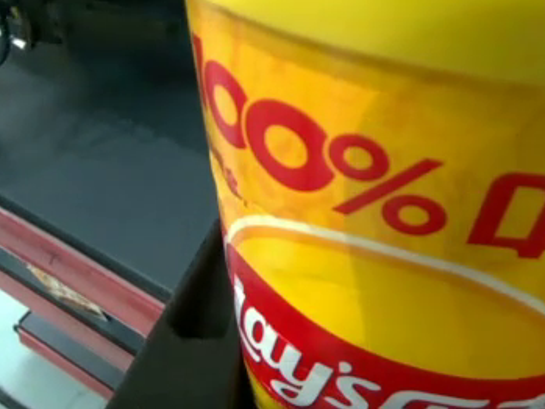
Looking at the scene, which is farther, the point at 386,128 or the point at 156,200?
the point at 156,200

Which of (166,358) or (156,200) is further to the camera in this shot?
(156,200)

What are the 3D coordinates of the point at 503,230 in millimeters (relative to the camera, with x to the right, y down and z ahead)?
(23, 3, 48)

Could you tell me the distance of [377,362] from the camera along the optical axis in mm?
62

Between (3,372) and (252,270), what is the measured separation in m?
1.635

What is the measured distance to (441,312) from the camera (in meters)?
0.055

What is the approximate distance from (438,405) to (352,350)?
0.014 metres

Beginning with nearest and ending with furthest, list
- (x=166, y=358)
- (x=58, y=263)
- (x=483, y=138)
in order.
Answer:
(x=483, y=138)
(x=166, y=358)
(x=58, y=263)

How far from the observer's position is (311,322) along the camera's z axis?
2.49 inches

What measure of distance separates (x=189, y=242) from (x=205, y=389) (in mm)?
359

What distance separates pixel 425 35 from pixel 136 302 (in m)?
0.408

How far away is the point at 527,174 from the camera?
4.4 centimetres

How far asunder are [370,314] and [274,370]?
0.021 metres

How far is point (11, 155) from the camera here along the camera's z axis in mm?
522

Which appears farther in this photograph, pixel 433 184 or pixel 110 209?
pixel 110 209

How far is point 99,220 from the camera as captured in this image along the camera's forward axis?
18.00 inches

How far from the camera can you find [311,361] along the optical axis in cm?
6.7

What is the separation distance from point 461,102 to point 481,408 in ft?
0.141

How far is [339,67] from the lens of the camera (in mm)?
44

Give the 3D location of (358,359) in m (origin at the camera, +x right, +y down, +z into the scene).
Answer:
(0.011, 0.019, 0.063)

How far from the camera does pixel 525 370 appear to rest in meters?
0.059

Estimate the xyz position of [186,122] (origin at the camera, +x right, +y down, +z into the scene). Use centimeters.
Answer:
(-8.4, -8.3, 52.9)

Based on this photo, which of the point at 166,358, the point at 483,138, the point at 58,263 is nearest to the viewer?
the point at 483,138
